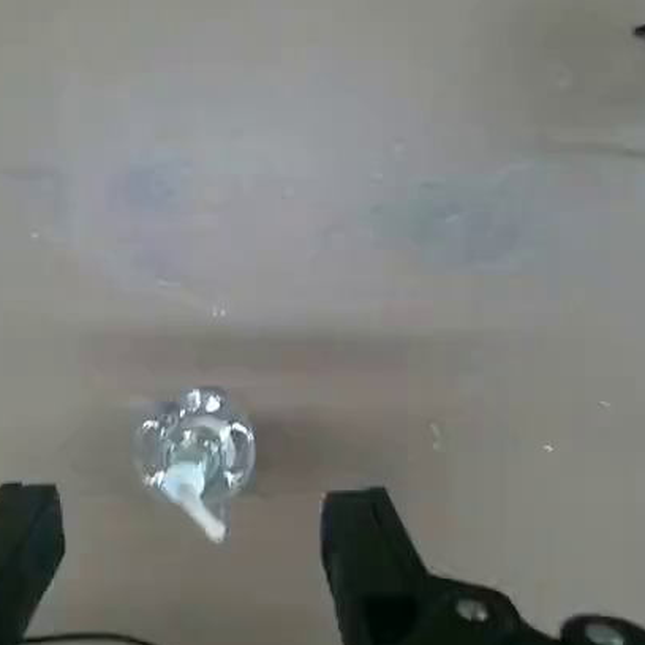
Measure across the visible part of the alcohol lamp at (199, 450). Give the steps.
True span ≈ 8.4 cm
Edges: (151, 411), (244, 488)
Apparent span = √((244 − 151)² + (488 − 411)²) = 121 px
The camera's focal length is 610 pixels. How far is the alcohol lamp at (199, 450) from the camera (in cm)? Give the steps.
Depth = focal length × true span ÷ apparent span = 610 × 8.4 ÷ 121 = 42.3 cm
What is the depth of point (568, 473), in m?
0.433
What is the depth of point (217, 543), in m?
0.441
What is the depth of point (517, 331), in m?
0.425
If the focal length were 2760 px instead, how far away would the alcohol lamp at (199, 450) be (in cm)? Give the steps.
Depth = focal length × true span ÷ apparent span = 2760 × 8.4 ÷ 121 = 191.6 cm
